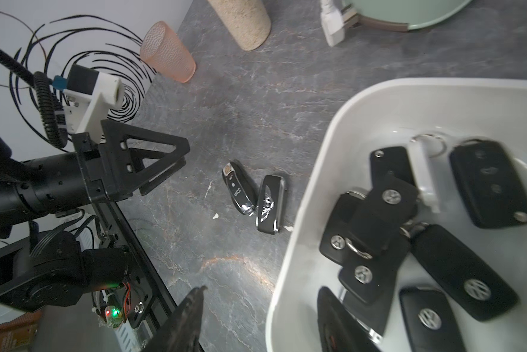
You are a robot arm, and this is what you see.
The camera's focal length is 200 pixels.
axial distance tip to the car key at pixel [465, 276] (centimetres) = 4.1
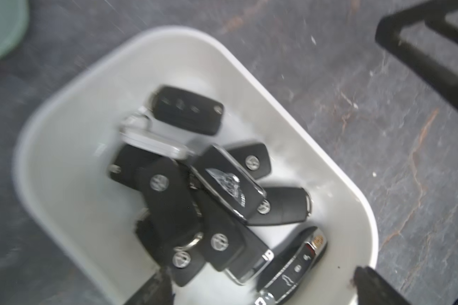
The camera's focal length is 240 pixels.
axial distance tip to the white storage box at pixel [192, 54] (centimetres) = 15.7
